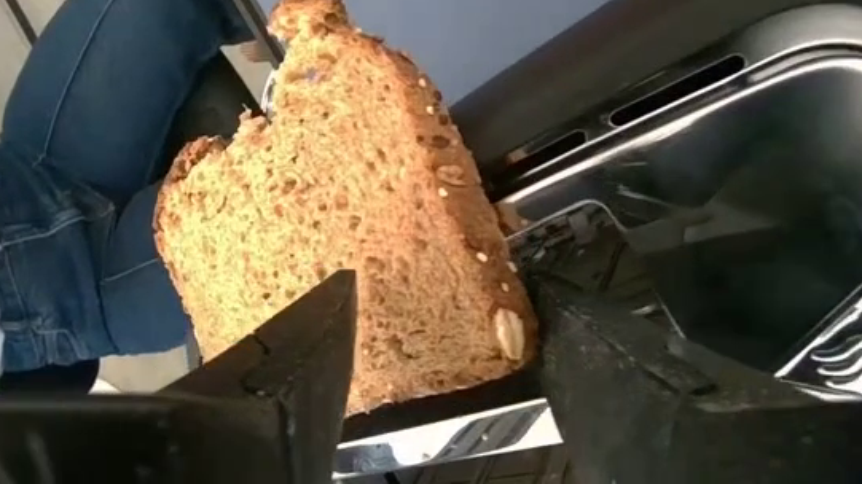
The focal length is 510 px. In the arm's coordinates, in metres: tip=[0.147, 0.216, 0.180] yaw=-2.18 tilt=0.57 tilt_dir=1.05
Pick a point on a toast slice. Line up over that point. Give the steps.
Toast slice: at (419, 365)
Where the gripper would land: (438, 287)
Gap right in the image: about -0.002 m
Gap up in the image: about -0.020 m
Image right, in the arm's axes = (cos(yaw), sin(yaw)) = (cos(-2.18), sin(-2.18)) = (-0.572, -0.820)
Image up, in the arm's axes = (-sin(yaw), cos(yaw)) = (0.820, -0.572)
Move = gap right * image right + gap up * image up = -0.002 * (-0.572, -0.820) + (-0.020) * (0.820, -0.572) = (-0.015, 0.013) m
Target = tip + move = (0.147, 0.216) + (-0.015, 0.013) = (0.132, 0.229) m
Distance to move = sqrt((-0.015)^2 + 0.013^2) = 0.01985 m
Lined up before moving (within 0.02 m)? 0.01985 < 0.02, so yes
